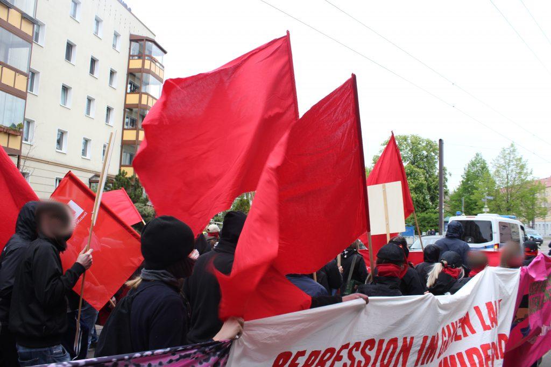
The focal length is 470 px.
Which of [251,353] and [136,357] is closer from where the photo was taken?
[136,357]

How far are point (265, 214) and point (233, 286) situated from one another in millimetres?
374

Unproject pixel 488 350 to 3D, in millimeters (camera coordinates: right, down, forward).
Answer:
(1962, 1534, 4355)

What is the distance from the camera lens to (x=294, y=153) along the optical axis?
304 centimetres

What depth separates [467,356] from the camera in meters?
4.20

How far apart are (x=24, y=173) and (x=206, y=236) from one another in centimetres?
1564

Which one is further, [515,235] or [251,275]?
[515,235]

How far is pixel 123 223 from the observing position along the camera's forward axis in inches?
183

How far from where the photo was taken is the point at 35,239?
3451mm

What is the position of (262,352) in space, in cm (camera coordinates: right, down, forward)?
(-7, 95, 265)

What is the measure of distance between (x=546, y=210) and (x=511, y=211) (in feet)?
15.3

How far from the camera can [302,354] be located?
2.82m

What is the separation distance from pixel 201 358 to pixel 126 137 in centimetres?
3305

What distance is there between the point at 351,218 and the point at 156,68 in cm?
3382

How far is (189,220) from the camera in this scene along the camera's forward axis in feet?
13.0

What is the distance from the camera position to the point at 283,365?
2.73m

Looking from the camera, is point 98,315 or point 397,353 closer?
point 397,353

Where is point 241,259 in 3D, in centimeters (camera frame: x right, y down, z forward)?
(-16, 36, 225)

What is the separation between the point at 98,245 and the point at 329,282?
2964 millimetres

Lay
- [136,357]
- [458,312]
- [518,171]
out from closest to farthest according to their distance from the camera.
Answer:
[136,357] < [458,312] < [518,171]

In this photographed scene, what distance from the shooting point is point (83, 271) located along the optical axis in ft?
11.0

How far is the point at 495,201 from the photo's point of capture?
44.5m

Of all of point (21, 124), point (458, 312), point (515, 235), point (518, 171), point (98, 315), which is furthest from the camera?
point (518, 171)
